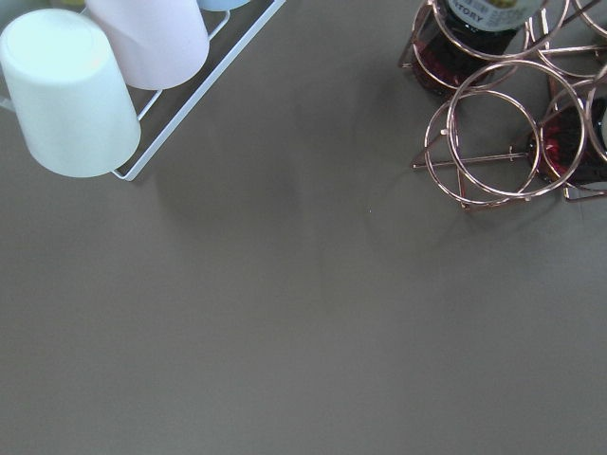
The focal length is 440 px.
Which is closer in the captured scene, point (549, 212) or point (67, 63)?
point (67, 63)

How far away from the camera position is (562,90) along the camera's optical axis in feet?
1.178

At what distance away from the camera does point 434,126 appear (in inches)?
15.27

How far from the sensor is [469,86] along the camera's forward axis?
36.1 cm

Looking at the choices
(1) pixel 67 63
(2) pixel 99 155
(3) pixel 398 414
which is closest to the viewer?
(1) pixel 67 63

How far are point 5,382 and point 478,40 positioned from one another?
48.7 cm

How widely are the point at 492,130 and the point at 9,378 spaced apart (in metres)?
0.487

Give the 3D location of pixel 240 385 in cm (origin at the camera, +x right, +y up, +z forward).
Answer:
(-5.6, -13.7, 38.9)

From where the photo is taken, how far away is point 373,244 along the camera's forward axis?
0.388 meters

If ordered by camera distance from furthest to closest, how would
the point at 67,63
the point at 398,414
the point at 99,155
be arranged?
the point at 398,414 → the point at 99,155 → the point at 67,63

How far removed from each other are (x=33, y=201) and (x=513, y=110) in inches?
17.24

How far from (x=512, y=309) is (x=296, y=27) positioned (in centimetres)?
31.4

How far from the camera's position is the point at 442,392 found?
382 mm

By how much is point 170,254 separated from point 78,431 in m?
0.180

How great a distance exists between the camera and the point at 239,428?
389 mm

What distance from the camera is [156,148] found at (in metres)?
0.398

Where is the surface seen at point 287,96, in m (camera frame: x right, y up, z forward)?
(-0.014, 0.120, 0.395)

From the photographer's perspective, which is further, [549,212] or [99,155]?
[549,212]

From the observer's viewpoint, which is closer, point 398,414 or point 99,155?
point 99,155

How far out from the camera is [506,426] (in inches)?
14.90

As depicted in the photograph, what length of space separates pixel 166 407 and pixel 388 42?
38.0 cm

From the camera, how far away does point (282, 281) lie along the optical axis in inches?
15.39

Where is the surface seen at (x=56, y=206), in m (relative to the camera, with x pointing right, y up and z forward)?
(-0.225, 0.022, 0.401)
